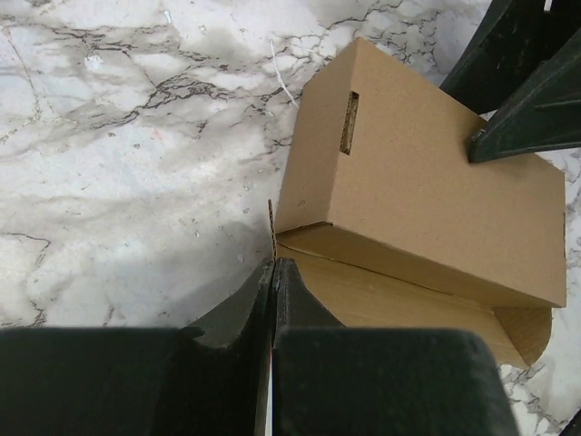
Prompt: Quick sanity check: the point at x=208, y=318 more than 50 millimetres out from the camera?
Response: yep

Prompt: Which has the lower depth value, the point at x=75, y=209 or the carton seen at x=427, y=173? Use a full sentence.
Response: In the comparison between the point at x=75, y=209 and the carton seen at x=427, y=173, the closer to the camera is the point at x=75, y=209.

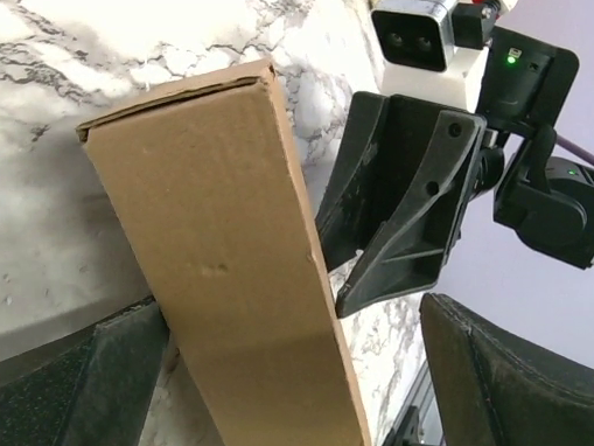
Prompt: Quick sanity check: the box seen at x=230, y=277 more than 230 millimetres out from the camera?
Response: nope

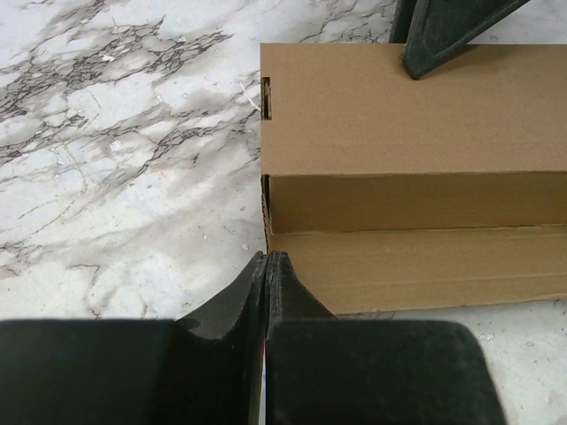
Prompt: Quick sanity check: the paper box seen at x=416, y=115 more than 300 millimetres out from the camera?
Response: nope

